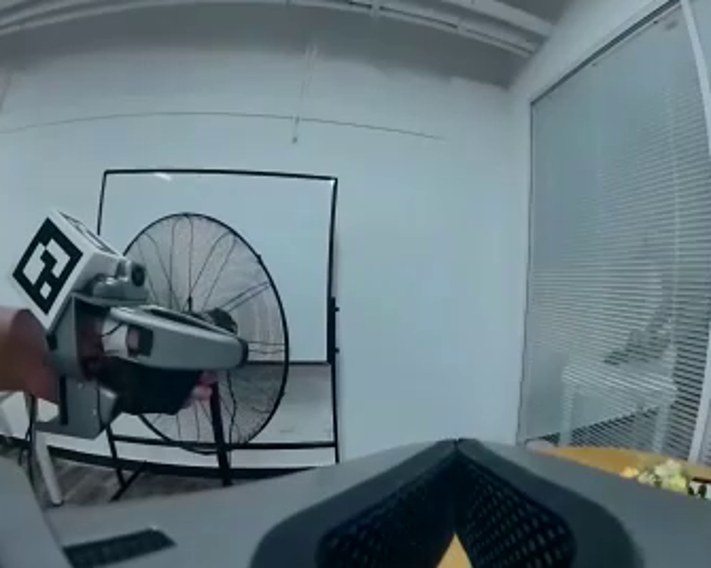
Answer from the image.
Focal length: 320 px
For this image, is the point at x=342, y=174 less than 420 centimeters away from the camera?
yes
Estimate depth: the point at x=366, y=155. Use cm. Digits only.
188.6
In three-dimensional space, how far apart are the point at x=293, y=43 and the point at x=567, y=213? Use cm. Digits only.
195.5
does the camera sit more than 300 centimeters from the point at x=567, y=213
no
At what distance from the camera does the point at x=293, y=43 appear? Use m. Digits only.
1.848
